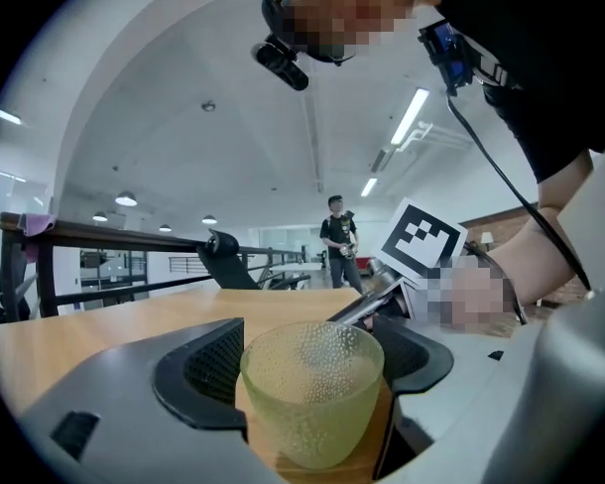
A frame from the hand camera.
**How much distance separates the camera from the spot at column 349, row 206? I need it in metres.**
5.737 metres.

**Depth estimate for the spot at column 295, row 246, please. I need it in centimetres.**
599.6 centimetres.

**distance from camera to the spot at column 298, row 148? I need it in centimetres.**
335.2 centimetres.

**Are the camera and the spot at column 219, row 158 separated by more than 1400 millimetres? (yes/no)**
Yes.

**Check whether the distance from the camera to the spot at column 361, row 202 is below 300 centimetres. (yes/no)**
No.

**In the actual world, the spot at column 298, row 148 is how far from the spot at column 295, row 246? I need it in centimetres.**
364.0 centimetres.

